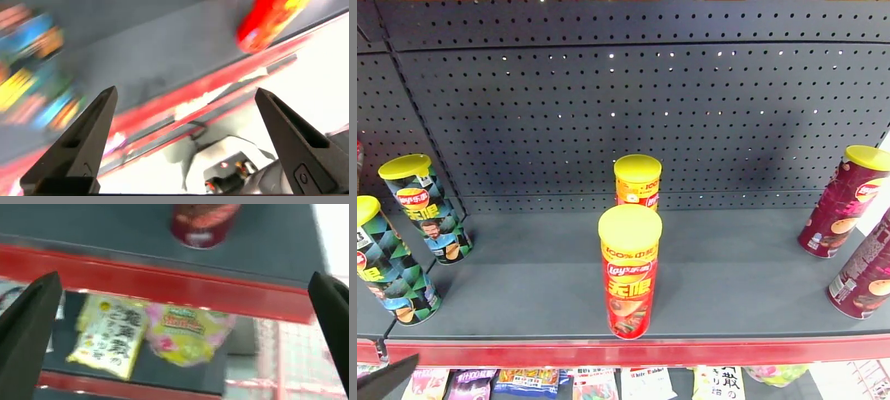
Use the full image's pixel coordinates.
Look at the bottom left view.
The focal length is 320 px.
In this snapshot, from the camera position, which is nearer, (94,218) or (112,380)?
(94,218)

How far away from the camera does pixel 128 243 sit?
31.8 cm

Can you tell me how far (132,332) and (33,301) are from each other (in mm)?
611

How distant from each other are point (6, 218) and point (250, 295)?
25.9cm

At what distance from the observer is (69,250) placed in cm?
31.1

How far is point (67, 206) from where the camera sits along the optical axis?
1.111ft

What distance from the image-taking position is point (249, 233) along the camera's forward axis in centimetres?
34.3

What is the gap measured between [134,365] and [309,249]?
0.46 metres

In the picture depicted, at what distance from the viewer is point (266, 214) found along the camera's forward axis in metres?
0.36

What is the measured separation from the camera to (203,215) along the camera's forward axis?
11.13 inches

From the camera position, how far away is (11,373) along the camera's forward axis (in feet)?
0.27

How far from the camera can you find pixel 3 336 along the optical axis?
8.6cm

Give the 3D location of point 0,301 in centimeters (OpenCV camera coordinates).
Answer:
(-37.7, -0.1, 68.3)

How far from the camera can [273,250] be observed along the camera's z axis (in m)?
0.34

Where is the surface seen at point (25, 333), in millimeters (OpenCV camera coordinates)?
(-42, 9, 89)

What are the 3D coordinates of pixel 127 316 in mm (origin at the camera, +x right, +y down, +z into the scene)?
(-107, 32, 719)

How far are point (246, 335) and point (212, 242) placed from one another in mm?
1021

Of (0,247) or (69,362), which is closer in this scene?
(0,247)

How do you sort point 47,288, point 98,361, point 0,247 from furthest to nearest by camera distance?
1. point 98,361
2. point 0,247
3. point 47,288

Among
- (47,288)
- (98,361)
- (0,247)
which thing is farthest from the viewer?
(98,361)

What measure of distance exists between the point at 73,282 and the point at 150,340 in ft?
1.25

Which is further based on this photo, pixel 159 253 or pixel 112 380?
pixel 112 380

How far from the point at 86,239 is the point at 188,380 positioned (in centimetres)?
45.5
